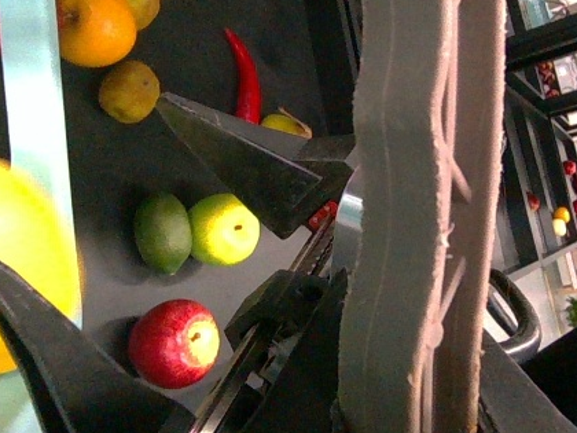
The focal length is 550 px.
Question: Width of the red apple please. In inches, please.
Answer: 3.1 in

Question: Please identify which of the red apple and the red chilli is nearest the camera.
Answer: the red apple

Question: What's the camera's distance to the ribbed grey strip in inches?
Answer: 2.5 in

